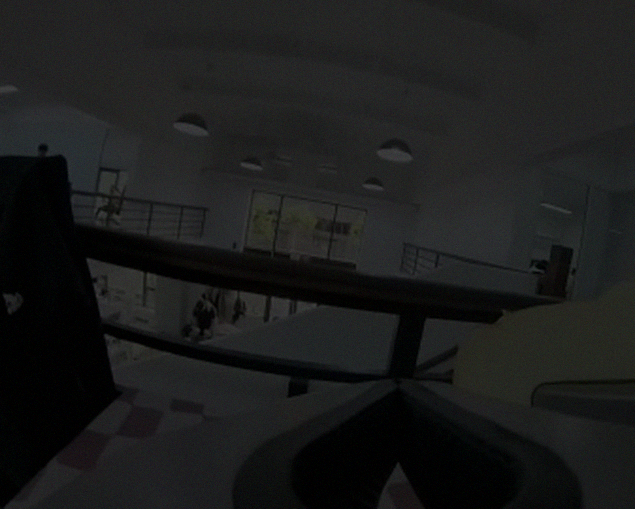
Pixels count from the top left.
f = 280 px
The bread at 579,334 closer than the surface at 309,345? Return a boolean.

true

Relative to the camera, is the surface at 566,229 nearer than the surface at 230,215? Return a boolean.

true

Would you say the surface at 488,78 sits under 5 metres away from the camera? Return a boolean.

true

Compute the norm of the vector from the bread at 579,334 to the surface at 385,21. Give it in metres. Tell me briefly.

I get 3.80 metres.

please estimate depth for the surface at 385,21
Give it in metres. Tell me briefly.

It's 2.67 metres away.

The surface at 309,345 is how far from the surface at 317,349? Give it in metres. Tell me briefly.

It comes to 0.06 metres.

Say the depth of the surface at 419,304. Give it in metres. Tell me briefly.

I'd estimate 0.54 metres.

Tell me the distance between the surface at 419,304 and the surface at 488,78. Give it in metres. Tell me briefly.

Roughly 3.98 metres.

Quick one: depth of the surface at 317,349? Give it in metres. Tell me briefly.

I'd say 2.03 metres.

